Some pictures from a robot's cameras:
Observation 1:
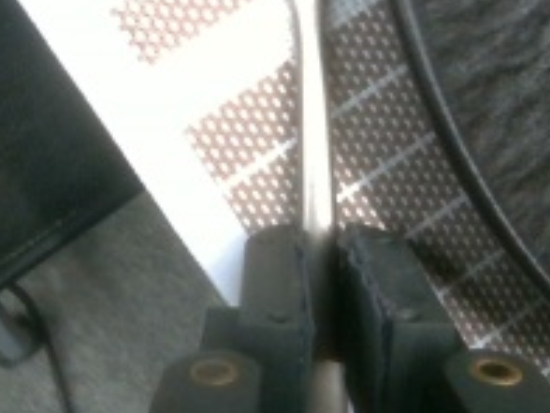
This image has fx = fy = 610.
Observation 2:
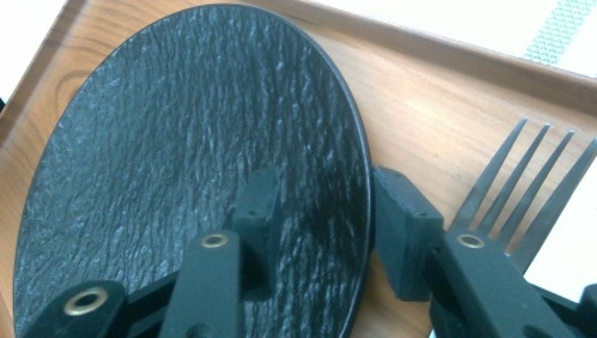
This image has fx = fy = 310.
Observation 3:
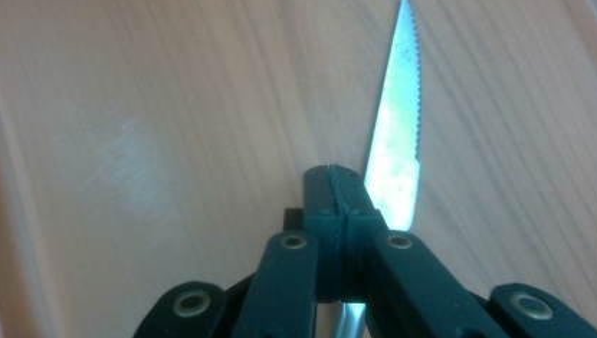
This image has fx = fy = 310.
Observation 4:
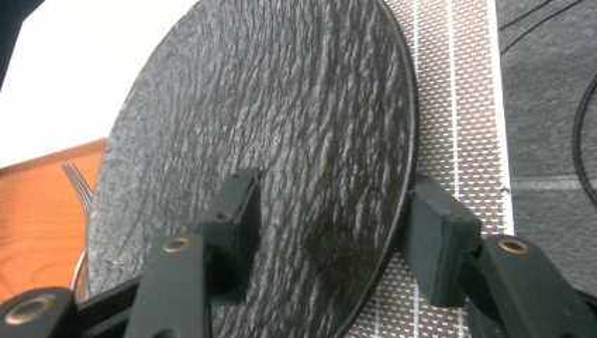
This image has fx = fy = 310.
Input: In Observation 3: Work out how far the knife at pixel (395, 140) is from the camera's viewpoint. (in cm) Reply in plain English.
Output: The depth of the knife at pixel (395, 140) is 12.4 cm.
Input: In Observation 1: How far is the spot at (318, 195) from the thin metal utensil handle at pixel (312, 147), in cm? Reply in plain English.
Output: Taking depth into account, the spot at (318, 195) and the thin metal utensil handle at pixel (312, 147) are 0.8 cm apart.
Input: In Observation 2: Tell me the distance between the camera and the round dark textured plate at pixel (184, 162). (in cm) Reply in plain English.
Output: In camera coordinates, the round dark textured plate at pixel (184, 162) has a depth of 14.7 cm.
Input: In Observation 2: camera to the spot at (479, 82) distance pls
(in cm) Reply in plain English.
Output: The spot at (479, 82) has a depth from the camera of 11.3 cm.
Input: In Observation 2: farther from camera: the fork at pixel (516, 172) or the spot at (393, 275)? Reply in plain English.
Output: Between the fork at pixel (516, 172) and the spot at (393, 275), the more distant from the lens is the fork at pixel (516, 172).
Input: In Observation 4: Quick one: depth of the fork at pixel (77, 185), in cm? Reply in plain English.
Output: From the lens, the fork at pixel (77, 185) is about 26.9 cm away.
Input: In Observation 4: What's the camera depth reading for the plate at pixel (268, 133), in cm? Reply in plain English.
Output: Measured from the camera, the plate at pixel (268, 133) is 14.1 cm away.
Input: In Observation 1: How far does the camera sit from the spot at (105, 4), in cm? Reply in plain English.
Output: Seen from the camera, the spot at (105, 4) lies at a depth of 9.9 cm.
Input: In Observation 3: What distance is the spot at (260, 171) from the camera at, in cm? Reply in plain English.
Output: From where the picture was taken, the spot at (260, 171) is about 12.4 cm away.
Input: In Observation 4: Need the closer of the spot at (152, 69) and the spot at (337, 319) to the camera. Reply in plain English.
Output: Weighing the spot at (152, 69) against the spot at (337, 319) for camera distance, the nearer is the spot at (337, 319).
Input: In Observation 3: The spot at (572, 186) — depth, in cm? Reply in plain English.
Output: The z-distance from the camera to the spot at (572, 186) is 12.1 cm.
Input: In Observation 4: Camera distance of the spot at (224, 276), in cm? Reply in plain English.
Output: The scene depth at the spot at (224, 276) is 7.4 cm.
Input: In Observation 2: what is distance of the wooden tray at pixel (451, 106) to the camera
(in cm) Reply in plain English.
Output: Measured from the camera, the wooden tray at pixel (451, 106) is 11.7 cm away.
